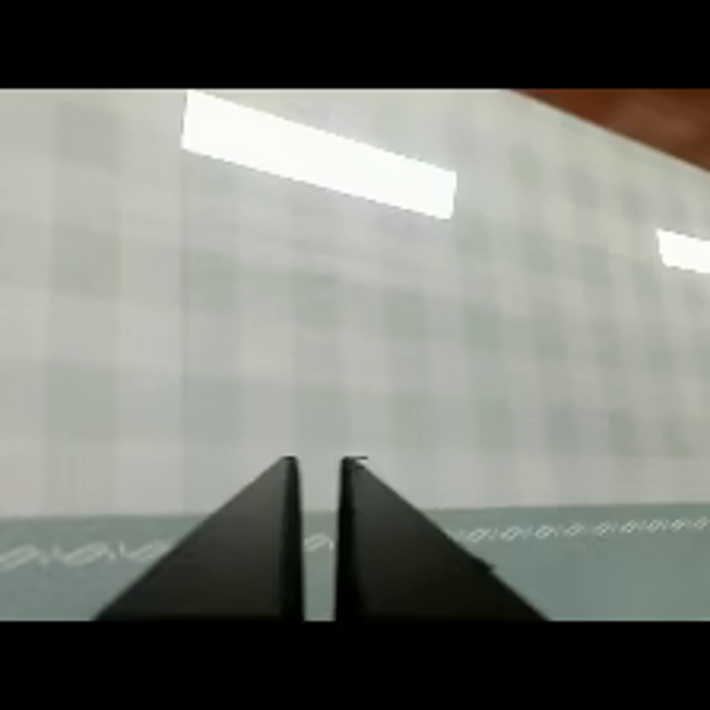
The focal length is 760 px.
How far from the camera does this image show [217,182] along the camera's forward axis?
1.638 feet

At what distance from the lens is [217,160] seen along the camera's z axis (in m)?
0.504

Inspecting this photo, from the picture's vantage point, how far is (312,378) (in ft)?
1.644

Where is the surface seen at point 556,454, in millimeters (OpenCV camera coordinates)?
(182, 71, 613)

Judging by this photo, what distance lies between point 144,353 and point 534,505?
1.055 ft

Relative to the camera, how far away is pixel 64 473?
39.9 centimetres

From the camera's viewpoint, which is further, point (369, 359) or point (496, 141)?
point (496, 141)

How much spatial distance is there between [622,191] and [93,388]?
0.588 metres

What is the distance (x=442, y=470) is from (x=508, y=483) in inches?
2.58

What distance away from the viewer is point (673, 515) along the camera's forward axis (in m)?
0.677

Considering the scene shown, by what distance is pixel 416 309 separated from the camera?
1.870ft

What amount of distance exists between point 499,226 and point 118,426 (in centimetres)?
37.8

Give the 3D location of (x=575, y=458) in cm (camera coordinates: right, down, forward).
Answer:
(20.1, 7.4, 62.5)

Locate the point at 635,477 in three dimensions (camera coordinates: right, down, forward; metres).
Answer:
(0.265, 0.095, 0.662)

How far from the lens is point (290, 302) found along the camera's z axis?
19.96 inches

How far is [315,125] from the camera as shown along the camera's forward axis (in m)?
0.561

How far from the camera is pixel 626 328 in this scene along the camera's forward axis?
712 millimetres

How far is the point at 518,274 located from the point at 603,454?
0.170m

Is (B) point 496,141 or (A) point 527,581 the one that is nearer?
(A) point 527,581

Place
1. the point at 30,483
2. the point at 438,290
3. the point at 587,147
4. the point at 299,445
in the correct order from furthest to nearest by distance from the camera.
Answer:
the point at 587,147
the point at 438,290
the point at 299,445
the point at 30,483

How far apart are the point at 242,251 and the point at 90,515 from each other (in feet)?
0.634

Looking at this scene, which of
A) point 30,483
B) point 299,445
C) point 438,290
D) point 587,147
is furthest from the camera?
point 587,147
